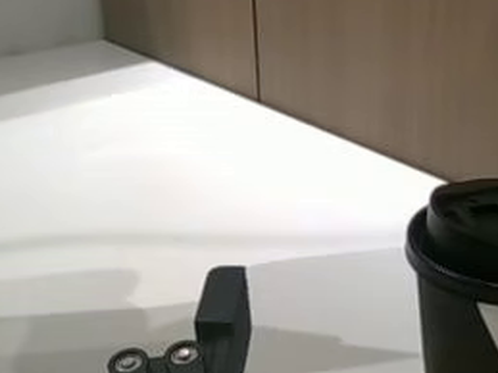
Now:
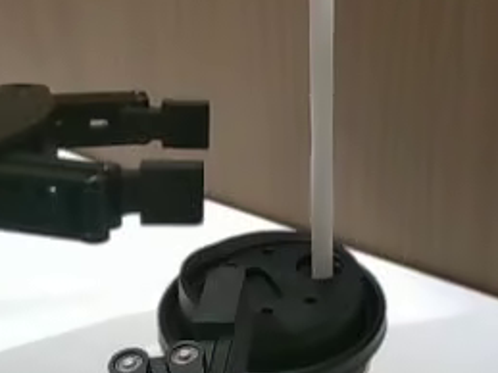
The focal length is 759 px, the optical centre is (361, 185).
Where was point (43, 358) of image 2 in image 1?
[293, 283]
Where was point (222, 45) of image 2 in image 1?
[470, 33]
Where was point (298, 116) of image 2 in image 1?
out of view
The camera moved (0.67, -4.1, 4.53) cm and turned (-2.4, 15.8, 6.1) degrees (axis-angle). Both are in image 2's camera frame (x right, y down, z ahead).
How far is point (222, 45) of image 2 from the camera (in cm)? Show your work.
In image 1: (470, 33)
Lens distortion: small
Without the rotation = (470, 33) rotated by (2.4, -15.8, -6.1) degrees = (241, 0)
Shift in y = 0 - 45 = -45 px
Pixels from centre = 0 - 185 = -185 px
Depth = (focal length · move down - pixels from centre · move ahead) / shift = (759 · (-4.1) - (-185) · 4.53) / (-45) = (-3111.9 - (-838.05)) / (-45) = -2273.85 / (-45) = 50.5 cm
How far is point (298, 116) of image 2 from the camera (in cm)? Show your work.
In image 1: out of view, so can't triangulate
Depth by eye ≈ 49.5 cm
